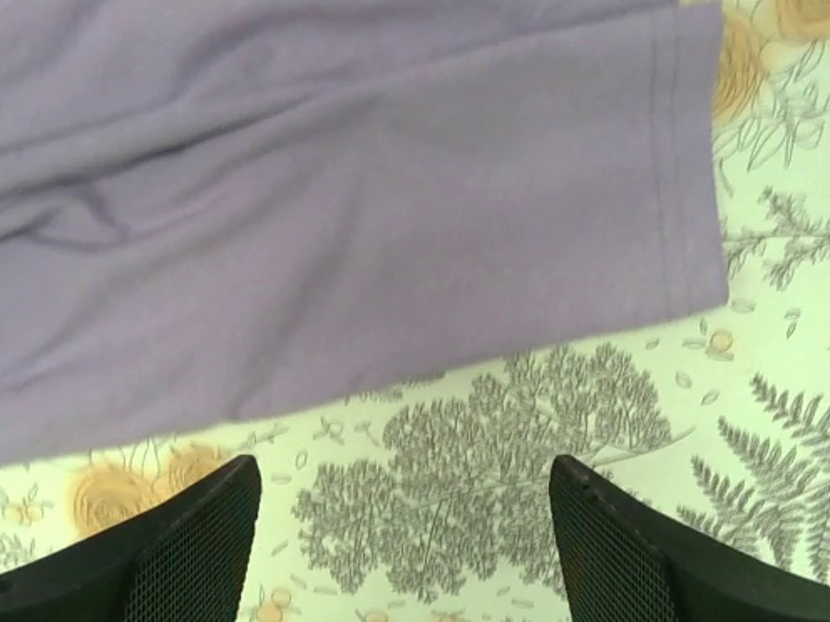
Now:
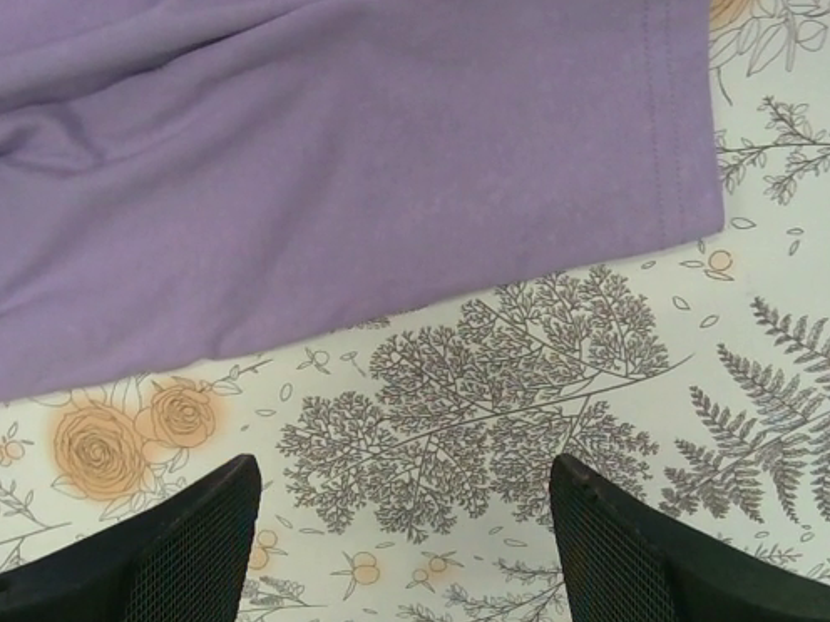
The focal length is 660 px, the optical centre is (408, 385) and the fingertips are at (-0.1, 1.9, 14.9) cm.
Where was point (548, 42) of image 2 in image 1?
[558, 127]
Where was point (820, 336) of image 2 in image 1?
[816, 413]
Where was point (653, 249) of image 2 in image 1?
[660, 322]
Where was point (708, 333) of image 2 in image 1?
[709, 409]
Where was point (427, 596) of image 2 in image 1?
out of view
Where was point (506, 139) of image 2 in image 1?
[517, 217]
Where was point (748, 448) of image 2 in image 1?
[746, 517]
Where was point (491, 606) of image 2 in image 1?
out of view
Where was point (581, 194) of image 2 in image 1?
[590, 268]
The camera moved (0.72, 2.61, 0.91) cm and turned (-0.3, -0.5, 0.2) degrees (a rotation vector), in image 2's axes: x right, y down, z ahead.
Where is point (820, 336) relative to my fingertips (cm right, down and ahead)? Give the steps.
Same point in image 1: (816, 413)
Lens distortion: small
Corrected for the turn = (816, 413) rotated by (0.3, 0.5, -0.2) degrees = (824, 408)
Disparity in y = 408 - 336 = 72 px
Pixels from centre = 408 - 385 = 23 px
Depth = (focal length * move down - pixels from centre * move ahead) / disparity = (660 * 2.61 - 23 * 0.91) / 72 = (1722.6 - 20.93) / 72 = 1701.67 / 72 = 23.6 cm
Right of the camera: about 14.9 cm
Down from the camera: about -1.8 cm
From the fingertips = (right, down, depth) - fingertips = (14.9, -1.8, 23.6) - (-0.1, 1.9, 14.9) = (15.0, -3.7, 8.7) cm
Between the fingers? no
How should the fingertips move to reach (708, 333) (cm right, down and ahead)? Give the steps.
Same point in image 1: (709, 409)
Lens distortion: small
Corrected for the turn = (709, 409) rotated by (0.3, 0.5, -0.2) degrees = (716, 405)
Disparity in y = 405 - 333 = 72 px
Pixels from centre = 405 - 385 = 20 px
Depth = (focal length * move down - pixels from centre * move ahead) / disparity = (660 * 2.61 - 20 * 0.91) / 72 = (1722.6 - 18.2) / 72 = 1704.4 / 72 = 23.7 cm
Right of the camera = (x - centre x) * depth / focal length = (708 - 408) * 23.7 / 660 = 10.8 cm
Down from the camera = (y - centre y) * depth / focal length = (333 - 385) * 23.7 / 660 = -1.9 cm
From the fingertips = (right, down, depth) - fingertips = (10.8, -1.9, 23.7) - (-0.1, 1.9, 14.9) = (10.9, -3.8, 8.8) cm
Between the fingers? no
